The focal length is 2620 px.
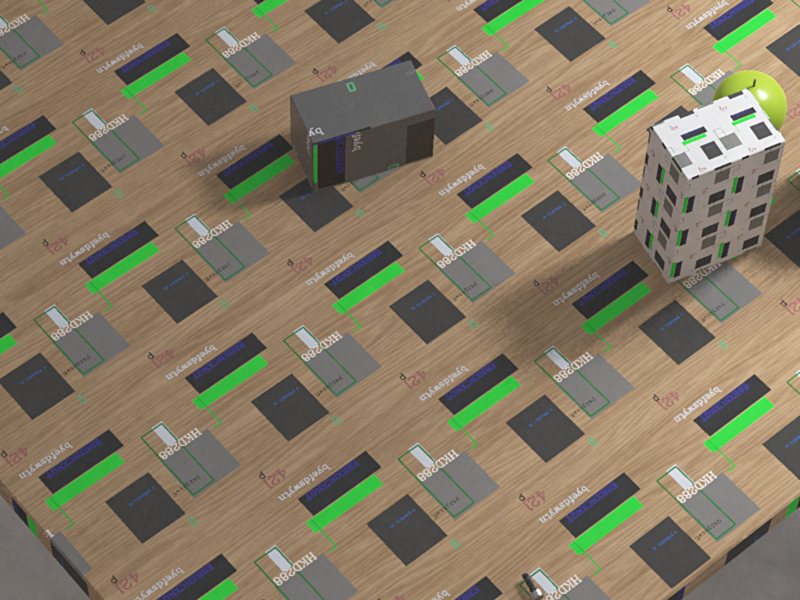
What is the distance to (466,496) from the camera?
2276 mm

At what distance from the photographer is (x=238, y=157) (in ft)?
8.121

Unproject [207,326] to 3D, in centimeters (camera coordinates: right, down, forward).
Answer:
(-17.4, 2.4, 236.8)

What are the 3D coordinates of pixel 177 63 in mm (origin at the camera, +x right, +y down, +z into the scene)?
(-215, -229, 2537)

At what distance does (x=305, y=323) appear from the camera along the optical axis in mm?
2372

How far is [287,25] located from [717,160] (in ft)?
1.645

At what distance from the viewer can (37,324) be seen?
7.761 feet

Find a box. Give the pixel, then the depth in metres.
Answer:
(707, 185), 2.295 metres

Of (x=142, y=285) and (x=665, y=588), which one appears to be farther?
(x=142, y=285)

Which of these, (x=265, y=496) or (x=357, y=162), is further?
(x=357, y=162)

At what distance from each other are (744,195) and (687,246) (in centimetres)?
7.0

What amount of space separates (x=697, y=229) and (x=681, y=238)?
0.017m

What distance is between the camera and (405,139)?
8.007ft

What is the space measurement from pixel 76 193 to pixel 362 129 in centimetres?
27.7

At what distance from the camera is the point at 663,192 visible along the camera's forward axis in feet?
7.654

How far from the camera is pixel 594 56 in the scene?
8.377 ft

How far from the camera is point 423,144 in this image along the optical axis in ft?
8.065

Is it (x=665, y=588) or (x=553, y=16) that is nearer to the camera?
(x=665, y=588)
